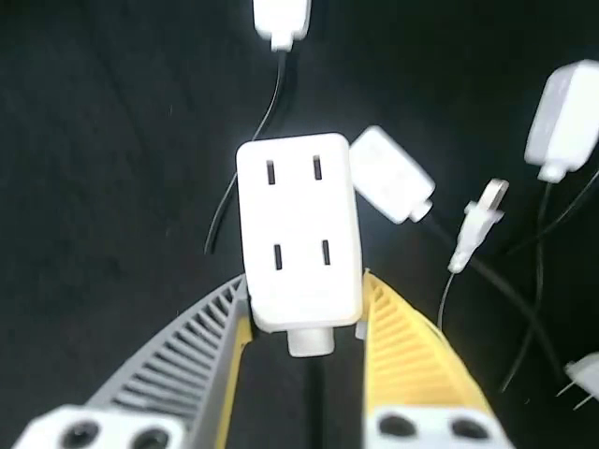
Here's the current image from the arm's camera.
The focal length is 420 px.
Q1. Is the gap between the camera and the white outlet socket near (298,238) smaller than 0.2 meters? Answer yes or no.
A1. Yes.

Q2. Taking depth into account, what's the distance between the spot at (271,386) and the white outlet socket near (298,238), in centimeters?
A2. ~19.1 centimeters

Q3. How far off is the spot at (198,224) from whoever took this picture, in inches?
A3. Roughly 10.5 inches.

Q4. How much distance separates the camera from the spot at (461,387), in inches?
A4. I'd say 3.3 inches.

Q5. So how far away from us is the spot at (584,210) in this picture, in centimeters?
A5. 23.9 centimeters or so.

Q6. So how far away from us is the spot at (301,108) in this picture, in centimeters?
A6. Looks like 24.9 centimeters.

